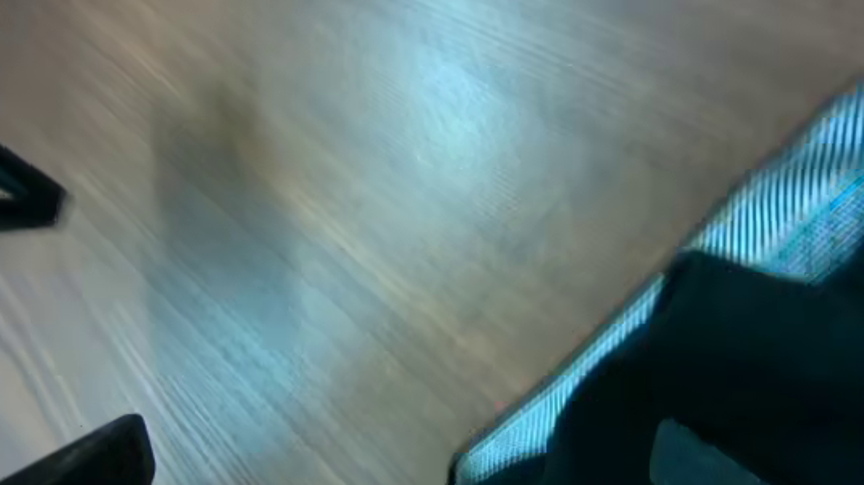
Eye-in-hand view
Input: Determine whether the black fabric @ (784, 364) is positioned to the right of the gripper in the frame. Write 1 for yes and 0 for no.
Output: 1
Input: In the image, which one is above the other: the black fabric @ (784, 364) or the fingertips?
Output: the black fabric @ (784, 364)
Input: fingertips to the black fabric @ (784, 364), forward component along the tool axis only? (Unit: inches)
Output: ~2.3in
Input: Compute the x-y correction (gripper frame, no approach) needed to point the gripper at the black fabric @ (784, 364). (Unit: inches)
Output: 4.5in to the right and 1.0in down
